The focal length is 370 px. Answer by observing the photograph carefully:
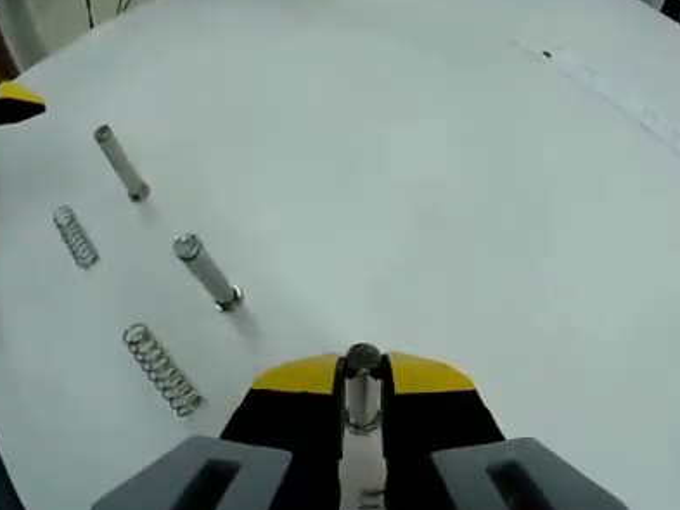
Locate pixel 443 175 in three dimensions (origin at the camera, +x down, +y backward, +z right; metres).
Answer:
(-0.050, -0.226, 0.067)

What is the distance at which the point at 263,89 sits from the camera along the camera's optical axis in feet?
0.902

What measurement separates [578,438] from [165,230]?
263 millimetres

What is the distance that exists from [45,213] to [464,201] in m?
0.307

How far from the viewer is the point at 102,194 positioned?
0.225 metres

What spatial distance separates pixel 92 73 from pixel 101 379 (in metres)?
0.344

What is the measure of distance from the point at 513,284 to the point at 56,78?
1.709 feet

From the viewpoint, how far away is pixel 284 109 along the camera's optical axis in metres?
0.261

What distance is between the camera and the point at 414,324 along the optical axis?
0.180m

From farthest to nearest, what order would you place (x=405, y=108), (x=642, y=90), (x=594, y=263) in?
(x=642, y=90)
(x=405, y=108)
(x=594, y=263)

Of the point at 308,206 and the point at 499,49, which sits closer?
the point at 308,206

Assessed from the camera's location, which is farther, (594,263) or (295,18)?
(295,18)

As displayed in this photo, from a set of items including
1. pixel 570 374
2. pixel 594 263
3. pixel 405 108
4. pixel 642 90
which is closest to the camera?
pixel 570 374

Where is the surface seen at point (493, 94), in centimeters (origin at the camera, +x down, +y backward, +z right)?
(-13.3, -27.0, 13.2)

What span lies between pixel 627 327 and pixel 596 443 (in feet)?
0.241

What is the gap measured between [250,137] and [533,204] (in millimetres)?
201

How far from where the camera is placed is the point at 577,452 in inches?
5.48

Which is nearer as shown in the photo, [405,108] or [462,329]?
[462,329]

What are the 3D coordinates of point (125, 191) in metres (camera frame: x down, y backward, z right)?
(-0.040, -0.226, -0.153)

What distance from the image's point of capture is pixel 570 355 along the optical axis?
16.5cm

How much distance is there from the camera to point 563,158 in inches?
9.22

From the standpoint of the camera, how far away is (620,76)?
30.0 centimetres

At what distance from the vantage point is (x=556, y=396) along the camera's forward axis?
0.156 m
